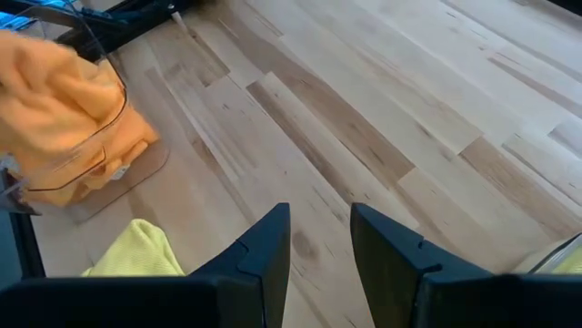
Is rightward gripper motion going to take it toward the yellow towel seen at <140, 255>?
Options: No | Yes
No

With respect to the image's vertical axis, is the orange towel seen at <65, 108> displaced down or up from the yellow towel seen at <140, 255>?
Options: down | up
up

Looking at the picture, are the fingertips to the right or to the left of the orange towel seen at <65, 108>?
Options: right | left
right

